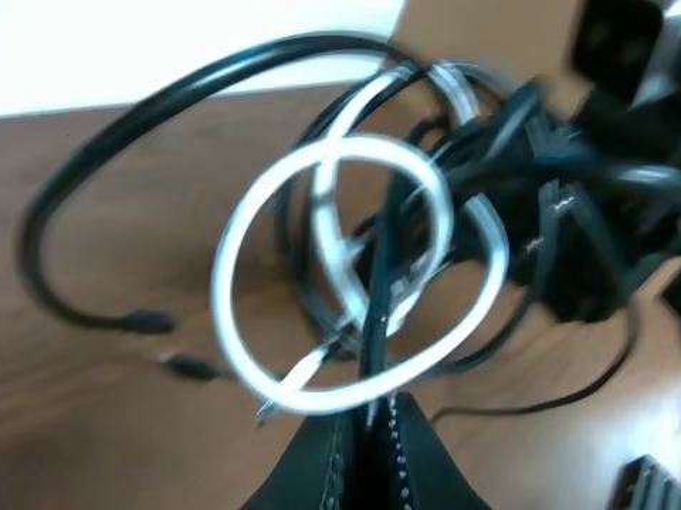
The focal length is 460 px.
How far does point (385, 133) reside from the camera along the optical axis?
2.726 ft

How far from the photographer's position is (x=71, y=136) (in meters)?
0.541

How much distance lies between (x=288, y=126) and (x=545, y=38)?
1.441 feet

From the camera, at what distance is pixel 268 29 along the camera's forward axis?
2.273 ft

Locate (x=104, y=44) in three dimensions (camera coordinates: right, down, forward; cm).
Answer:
(-27.2, -24.3, 54.5)

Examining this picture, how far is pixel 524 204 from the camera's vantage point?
0.179 meters

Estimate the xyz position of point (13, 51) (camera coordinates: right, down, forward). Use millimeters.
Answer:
(-334, -209, 489)

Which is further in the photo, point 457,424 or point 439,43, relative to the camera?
point 439,43

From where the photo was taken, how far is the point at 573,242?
18.8 cm

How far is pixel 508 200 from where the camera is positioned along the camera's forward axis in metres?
0.178

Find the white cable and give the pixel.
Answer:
(335, 284)

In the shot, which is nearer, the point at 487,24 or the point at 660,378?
the point at 660,378

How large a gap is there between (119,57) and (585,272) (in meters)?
0.584

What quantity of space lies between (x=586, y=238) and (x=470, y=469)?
322 mm

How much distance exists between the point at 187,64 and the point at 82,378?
45.1 centimetres

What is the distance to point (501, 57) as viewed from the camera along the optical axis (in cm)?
78.4

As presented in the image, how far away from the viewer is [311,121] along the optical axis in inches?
30.12

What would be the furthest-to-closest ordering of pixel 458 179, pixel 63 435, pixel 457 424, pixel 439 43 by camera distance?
pixel 439 43 > pixel 457 424 > pixel 63 435 > pixel 458 179
